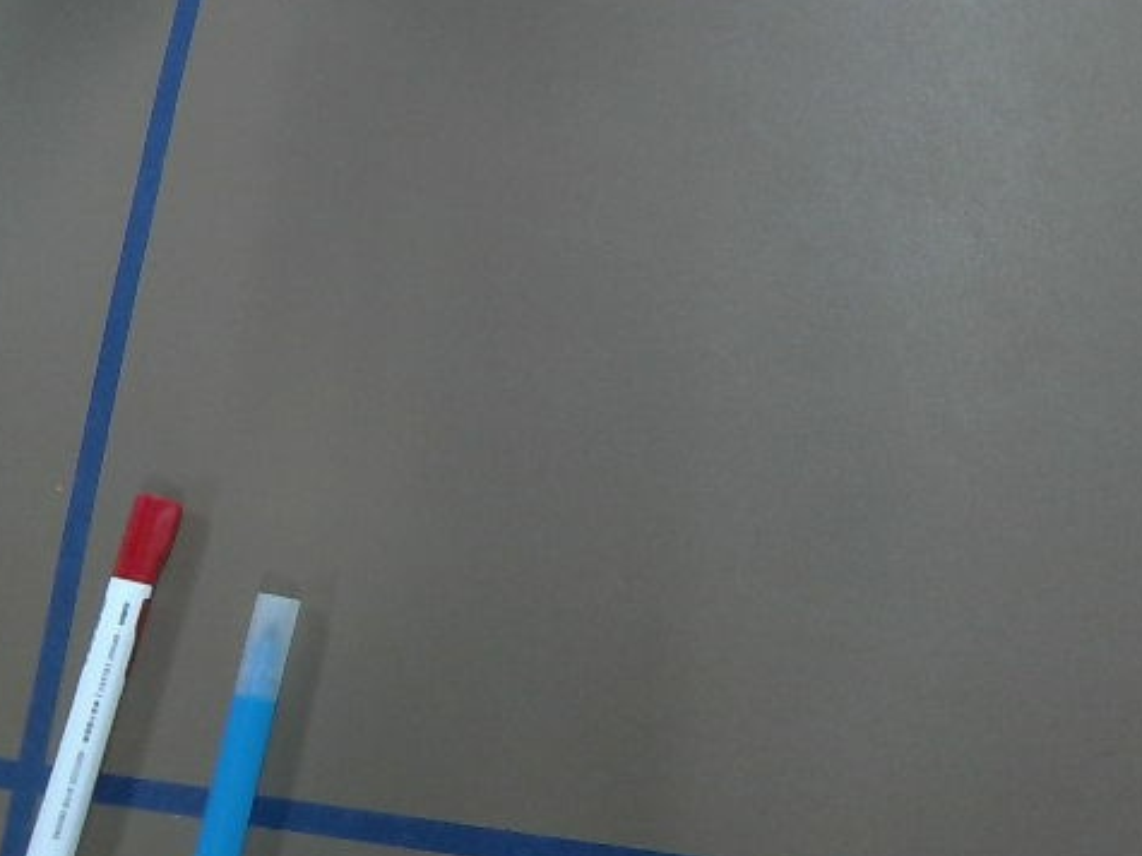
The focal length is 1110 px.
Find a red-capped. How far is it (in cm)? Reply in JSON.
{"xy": [147, 542], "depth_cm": 40.1}
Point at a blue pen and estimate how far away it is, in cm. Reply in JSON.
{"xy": [229, 811], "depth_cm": 37.2}
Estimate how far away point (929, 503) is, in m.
0.38
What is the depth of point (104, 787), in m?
0.39
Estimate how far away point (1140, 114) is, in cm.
40.2
